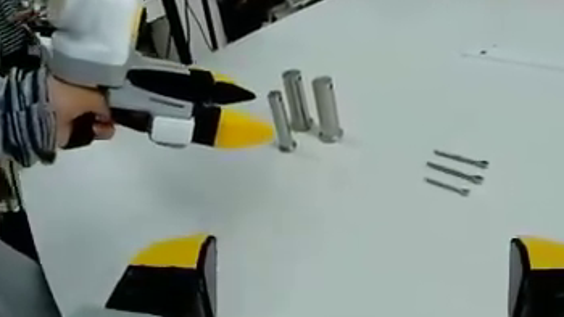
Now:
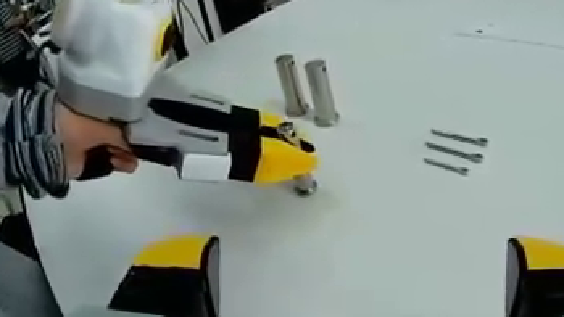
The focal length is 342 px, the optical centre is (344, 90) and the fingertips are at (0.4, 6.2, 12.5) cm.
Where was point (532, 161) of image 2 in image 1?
[532, 183]
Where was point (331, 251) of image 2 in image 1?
[332, 263]
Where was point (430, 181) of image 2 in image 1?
[431, 200]
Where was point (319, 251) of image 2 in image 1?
[320, 262]
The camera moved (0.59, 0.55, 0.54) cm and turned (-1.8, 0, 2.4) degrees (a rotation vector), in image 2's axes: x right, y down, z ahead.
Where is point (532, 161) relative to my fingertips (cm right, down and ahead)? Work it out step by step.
In image 1: (532, 183)
Lens distortion: too large to triangulate
Depth: about 24.5 cm
Right of the camera: about 15.4 cm
Down from the camera: about 5.8 cm
From the fingertips = (right, down, depth) - fingertips = (15.4, 5.8, 24.5) - (0.4, 6.2, 12.5) = (15.0, -0.4, 12.0) cm
Is that point where the fingertips would close? no
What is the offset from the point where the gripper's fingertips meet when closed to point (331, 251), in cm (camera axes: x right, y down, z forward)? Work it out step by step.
In image 1: (332, 263)
Lens distortion: too large to triangulate
Depth: about 20.9 cm
Right of the camera: about -0.9 cm
Down from the camera: about 10.7 cm
From the fingertips = (right, down, depth) - fingertips = (-0.9, 10.7, 20.9) - (0.4, 6.2, 12.5) = (-1.3, 4.5, 8.4) cm
Is that point where the fingertips would close? no
